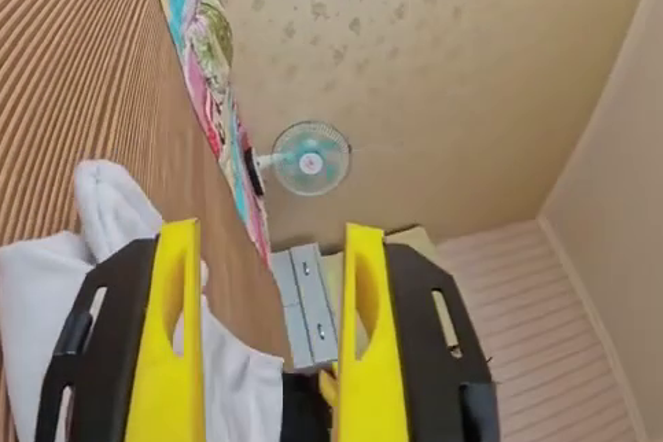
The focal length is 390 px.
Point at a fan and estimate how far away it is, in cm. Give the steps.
Pixel: (310, 158)
Opposite edges: (283, 186), (338, 130)
Size in the image = sqrt((338 - 283)^2 + (186 - 130)^2) = 78 px
Physical size ≈ 39.6 cm
Distance = focal length * physical size / size in the image = 390 * 39.6 / 78 = 198.0 cm
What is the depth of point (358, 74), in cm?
192.3
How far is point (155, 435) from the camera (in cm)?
6.5
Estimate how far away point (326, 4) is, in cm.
157.2
